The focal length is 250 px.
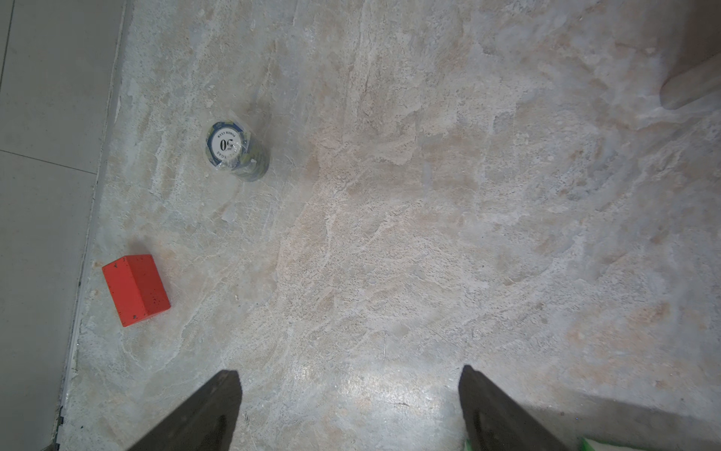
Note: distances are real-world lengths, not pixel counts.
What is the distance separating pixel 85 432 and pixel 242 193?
11.52 inches

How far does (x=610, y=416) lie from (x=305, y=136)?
0.371m

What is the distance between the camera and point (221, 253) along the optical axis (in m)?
0.256

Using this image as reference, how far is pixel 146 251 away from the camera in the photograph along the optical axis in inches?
10.34

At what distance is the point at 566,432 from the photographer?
22.8cm

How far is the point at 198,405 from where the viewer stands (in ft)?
0.239

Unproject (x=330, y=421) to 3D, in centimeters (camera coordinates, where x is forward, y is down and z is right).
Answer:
(24.6, 17.0, -2.0)

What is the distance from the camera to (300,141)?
0.250 meters

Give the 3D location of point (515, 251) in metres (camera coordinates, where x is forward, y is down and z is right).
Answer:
(0.233, 0.014, 0.152)

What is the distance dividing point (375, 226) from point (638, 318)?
246mm

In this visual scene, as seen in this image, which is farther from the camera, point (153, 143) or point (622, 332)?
point (153, 143)

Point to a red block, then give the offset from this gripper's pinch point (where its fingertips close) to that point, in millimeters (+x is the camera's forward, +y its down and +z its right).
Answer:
[136, 288], offset (138, -5, -199)

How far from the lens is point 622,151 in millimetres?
225

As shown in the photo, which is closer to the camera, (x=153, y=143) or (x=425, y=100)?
(x=425, y=100)

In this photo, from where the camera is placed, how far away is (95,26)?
0.874 feet

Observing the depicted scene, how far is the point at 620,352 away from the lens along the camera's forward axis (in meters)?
0.225

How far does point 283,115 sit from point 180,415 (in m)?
0.243
